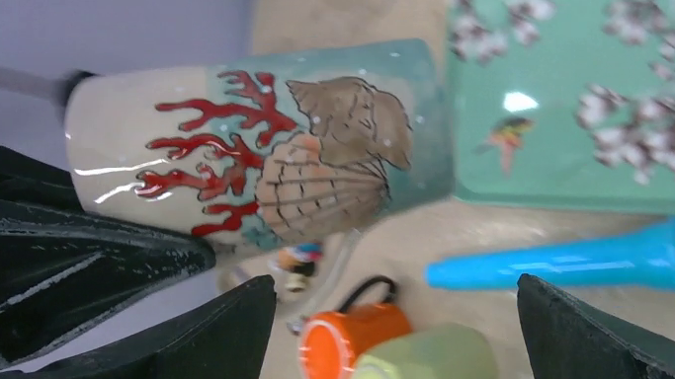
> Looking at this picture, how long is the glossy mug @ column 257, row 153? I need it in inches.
5.3
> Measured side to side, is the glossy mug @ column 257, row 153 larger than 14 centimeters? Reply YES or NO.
NO
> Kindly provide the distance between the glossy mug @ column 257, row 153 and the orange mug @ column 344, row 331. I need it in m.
0.259
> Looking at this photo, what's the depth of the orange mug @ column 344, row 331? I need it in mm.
384
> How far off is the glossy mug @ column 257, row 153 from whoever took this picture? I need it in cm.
15.2
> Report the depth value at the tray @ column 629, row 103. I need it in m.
0.305
